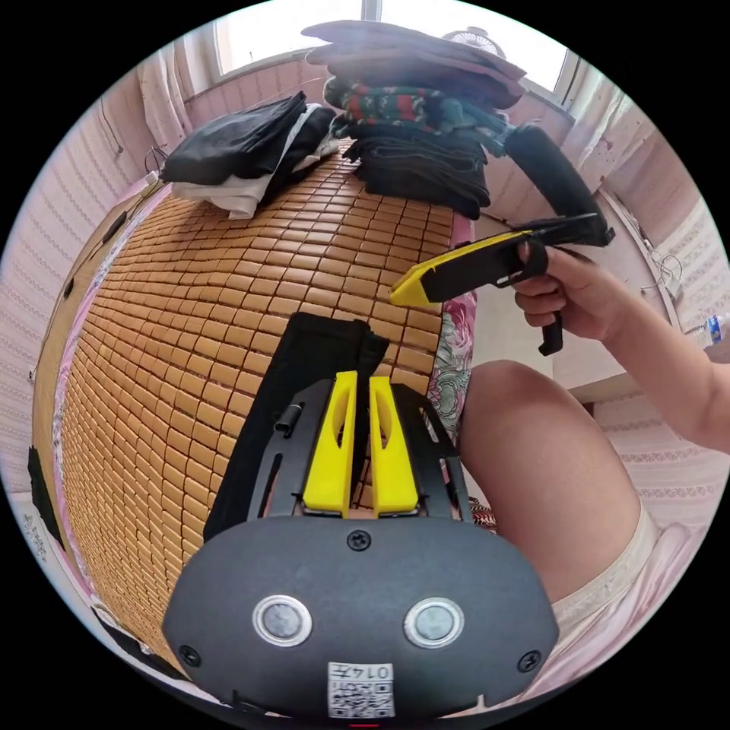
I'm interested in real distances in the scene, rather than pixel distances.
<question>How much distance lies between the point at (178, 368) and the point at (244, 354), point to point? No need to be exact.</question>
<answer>121 mm</answer>
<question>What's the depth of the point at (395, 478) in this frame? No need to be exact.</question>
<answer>68 mm</answer>
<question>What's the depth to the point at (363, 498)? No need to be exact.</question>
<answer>208 mm</answer>
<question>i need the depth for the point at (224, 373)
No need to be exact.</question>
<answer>237 mm</answer>
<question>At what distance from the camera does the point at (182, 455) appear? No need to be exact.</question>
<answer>207 mm</answer>
